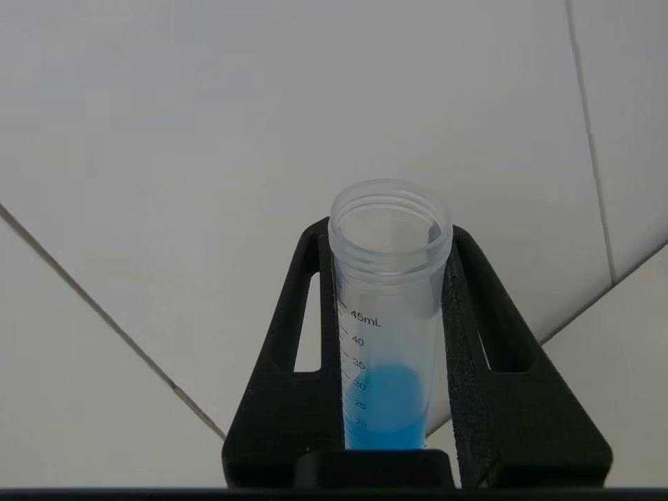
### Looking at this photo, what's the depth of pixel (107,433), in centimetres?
Approximately 30.7 cm.

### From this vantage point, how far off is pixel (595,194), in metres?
Approximately 0.404 m.

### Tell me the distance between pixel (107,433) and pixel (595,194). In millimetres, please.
Approximately 443 mm.

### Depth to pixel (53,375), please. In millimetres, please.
Approximately 280 mm.

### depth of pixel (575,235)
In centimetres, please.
Approximately 41.5 cm.

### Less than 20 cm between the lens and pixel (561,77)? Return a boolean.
False

